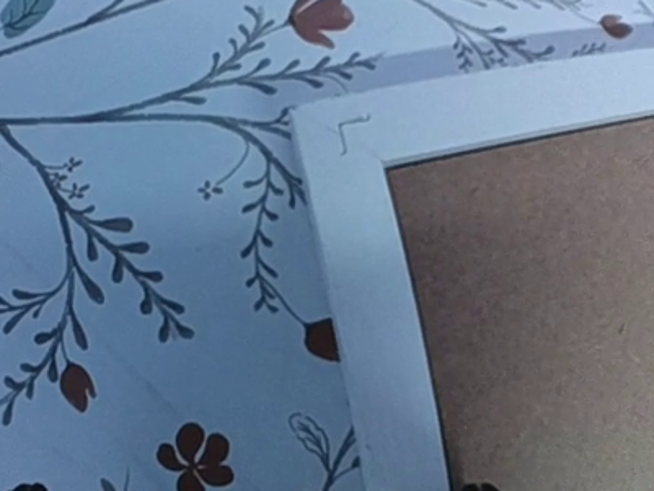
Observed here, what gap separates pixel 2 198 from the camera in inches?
4.52

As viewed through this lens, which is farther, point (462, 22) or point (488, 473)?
point (462, 22)

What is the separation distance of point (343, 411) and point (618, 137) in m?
0.086

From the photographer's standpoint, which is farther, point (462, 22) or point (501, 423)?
point (462, 22)

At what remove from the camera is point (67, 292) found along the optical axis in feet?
0.371

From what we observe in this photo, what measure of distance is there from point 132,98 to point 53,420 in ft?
0.250

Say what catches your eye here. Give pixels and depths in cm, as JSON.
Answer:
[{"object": "board", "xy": [600, 328], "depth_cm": 10.8}]

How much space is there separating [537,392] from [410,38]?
0.084 m

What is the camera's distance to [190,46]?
4.80 inches

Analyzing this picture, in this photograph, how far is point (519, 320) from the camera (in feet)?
0.351

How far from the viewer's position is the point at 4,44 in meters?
0.120

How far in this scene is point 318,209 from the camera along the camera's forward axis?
10.4cm

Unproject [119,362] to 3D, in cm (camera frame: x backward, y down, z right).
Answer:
(-11.2, 2.6, -4.4)

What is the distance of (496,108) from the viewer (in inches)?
4.28

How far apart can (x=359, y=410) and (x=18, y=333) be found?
0.253 ft

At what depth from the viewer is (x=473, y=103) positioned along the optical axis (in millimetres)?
108

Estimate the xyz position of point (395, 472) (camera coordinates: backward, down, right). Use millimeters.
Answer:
(-98, 42, 14)
